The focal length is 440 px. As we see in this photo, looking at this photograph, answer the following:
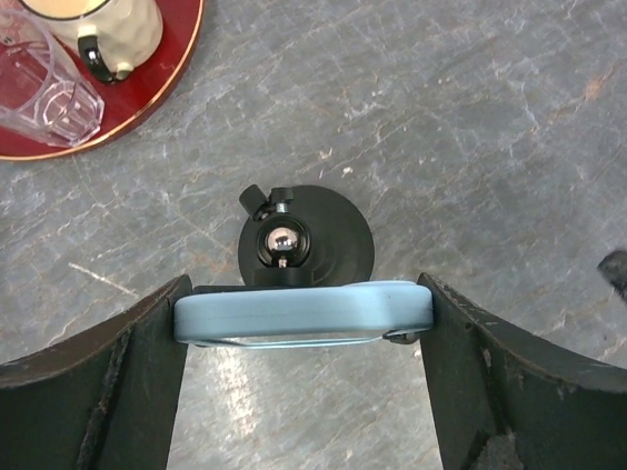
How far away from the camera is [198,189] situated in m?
0.383

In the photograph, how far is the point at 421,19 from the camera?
0.399m

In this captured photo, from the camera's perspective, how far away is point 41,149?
38.5 centimetres

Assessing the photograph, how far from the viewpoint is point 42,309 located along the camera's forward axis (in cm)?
37.2

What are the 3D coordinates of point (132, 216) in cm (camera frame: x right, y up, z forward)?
(-15.9, 1.7, 38.1)

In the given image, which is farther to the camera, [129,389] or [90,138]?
[90,138]

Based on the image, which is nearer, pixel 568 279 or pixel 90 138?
pixel 568 279

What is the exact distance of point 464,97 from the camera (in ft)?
1.268

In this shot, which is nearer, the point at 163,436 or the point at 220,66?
the point at 163,436

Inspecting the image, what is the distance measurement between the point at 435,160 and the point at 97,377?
0.345 meters

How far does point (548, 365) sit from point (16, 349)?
16.61 inches

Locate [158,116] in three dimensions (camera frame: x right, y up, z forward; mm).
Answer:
(-141, 108, 394)

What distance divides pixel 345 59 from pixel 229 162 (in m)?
0.141

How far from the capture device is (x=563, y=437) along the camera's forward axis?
0.062 m

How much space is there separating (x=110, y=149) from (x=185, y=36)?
0.124 metres

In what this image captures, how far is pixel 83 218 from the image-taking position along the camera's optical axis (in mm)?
382

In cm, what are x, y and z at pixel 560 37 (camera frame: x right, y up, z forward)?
(22.4, 18.0, 39.2)

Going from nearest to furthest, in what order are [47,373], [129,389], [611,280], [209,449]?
1. [47,373]
2. [129,389]
3. [611,280]
4. [209,449]

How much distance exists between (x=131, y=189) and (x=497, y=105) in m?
0.333

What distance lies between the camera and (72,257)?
378 mm

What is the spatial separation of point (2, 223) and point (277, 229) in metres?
0.323

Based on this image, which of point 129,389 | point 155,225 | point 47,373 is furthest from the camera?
point 155,225

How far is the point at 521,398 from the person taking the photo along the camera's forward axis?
75mm
